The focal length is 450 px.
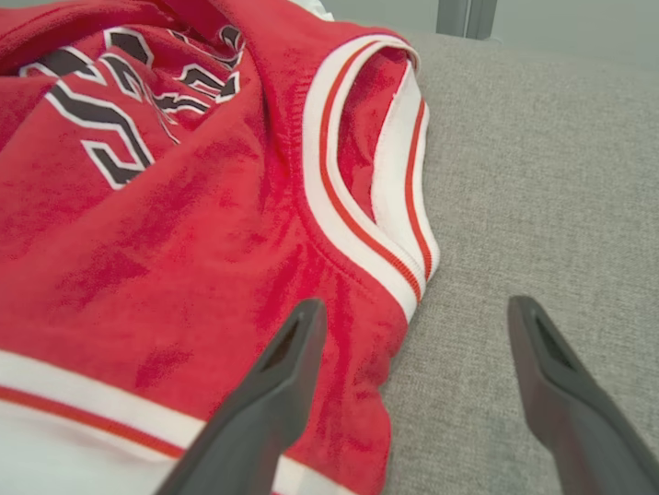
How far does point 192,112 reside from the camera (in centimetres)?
22.3

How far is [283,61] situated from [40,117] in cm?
9.4

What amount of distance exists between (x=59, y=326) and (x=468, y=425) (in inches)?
4.73

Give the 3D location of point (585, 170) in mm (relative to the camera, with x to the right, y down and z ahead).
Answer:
(124, -38, 207)

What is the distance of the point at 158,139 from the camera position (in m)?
0.193

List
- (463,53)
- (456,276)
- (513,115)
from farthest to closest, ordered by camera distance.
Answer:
(463,53), (513,115), (456,276)

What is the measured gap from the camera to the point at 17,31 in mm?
213

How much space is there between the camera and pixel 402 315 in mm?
143

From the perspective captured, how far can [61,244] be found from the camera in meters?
0.146

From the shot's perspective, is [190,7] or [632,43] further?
[632,43]

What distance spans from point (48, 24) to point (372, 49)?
0.142 meters

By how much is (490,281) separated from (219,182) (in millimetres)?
107

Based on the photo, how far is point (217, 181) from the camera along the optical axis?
0.175m

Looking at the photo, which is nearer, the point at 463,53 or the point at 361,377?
the point at 361,377

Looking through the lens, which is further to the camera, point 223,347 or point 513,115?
point 513,115

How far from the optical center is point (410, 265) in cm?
15.5

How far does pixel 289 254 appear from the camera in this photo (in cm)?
16.1

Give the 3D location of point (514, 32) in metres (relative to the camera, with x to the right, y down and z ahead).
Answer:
(0.239, -0.278, 0.570)

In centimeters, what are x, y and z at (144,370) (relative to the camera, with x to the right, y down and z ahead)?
(-5.0, 3.4, 13.1)

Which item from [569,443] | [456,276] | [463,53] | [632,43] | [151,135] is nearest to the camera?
[569,443]

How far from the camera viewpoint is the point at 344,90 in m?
0.200

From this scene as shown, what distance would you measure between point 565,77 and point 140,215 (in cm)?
26.7

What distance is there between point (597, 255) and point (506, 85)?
0.462 ft
